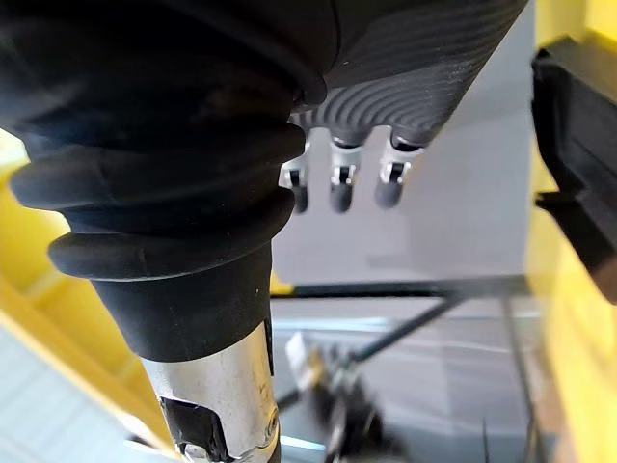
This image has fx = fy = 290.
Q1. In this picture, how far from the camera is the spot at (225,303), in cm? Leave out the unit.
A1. 8

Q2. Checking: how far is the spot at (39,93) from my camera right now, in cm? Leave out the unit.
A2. 4

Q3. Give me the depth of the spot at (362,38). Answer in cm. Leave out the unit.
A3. 6

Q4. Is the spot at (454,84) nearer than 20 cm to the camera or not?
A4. Yes.

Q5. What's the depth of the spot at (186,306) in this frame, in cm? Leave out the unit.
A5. 8

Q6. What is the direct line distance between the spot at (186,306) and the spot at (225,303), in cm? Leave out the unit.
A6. 1

